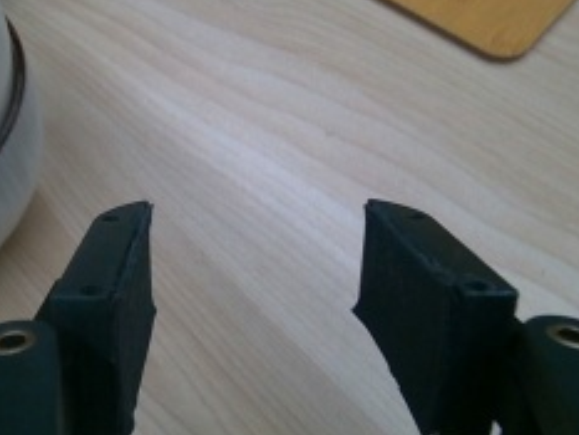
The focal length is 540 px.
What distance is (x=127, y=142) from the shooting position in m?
0.219

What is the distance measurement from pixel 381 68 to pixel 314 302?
11.5 centimetres

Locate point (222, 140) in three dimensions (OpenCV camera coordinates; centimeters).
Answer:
(-2.8, -3.2, 22.3)

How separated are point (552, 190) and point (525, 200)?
0.012m

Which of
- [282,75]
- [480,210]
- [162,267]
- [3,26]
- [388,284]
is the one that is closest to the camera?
[388,284]

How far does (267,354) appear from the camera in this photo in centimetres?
18.4

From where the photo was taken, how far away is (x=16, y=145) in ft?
0.494

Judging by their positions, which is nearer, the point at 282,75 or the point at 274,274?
the point at 274,274

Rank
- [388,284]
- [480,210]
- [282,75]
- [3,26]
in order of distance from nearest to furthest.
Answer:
1. [388,284]
2. [3,26]
3. [480,210]
4. [282,75]

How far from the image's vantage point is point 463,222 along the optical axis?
0.706ft

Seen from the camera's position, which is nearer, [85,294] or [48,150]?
[85,294]

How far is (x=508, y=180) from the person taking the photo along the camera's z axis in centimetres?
22.6

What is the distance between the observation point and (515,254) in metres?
0.211

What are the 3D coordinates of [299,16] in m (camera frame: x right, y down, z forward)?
(0.004, -0.097, 0.261)

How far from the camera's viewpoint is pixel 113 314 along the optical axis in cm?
7.0

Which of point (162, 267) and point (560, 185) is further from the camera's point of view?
point (560, 185)

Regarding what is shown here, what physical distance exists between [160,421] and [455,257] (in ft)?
0.406

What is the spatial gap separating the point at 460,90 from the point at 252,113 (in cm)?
9.2

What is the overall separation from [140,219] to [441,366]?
54mm

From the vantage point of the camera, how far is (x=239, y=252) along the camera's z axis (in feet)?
0.657

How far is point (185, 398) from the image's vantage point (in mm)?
174

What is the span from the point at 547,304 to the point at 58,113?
0.205 metres

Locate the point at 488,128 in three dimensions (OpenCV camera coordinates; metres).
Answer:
(0.081, -0.037, 0.238)
